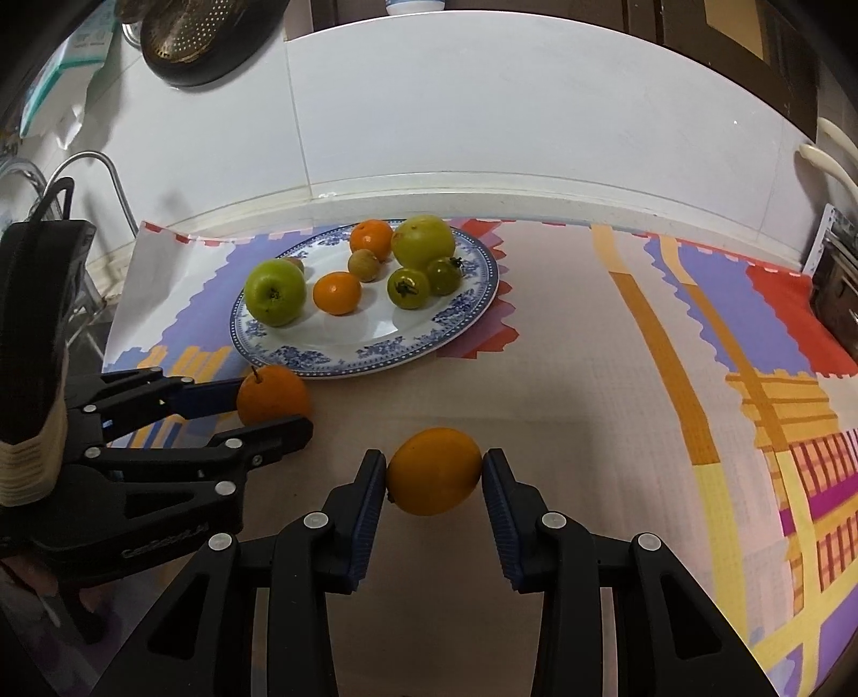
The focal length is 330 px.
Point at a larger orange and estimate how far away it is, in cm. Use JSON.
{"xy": [436, 468], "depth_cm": 10.9}
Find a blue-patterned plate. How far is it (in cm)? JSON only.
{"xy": [379, 337], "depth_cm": 21.0}
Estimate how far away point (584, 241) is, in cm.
29.1
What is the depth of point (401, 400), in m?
0.180
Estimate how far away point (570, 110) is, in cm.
22.7
